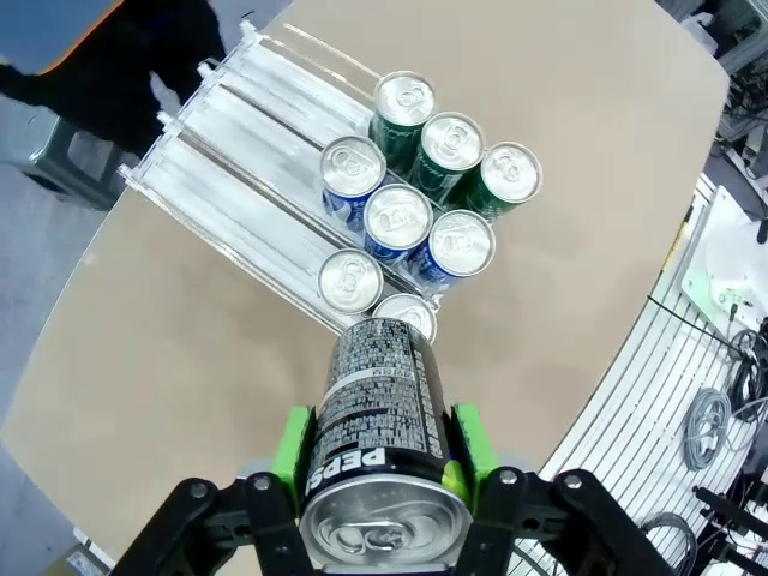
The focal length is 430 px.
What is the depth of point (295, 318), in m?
0.455
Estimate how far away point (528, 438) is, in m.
0.465
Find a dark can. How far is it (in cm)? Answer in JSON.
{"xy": [403, 95], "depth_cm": 33.0}
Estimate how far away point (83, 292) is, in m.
0.438
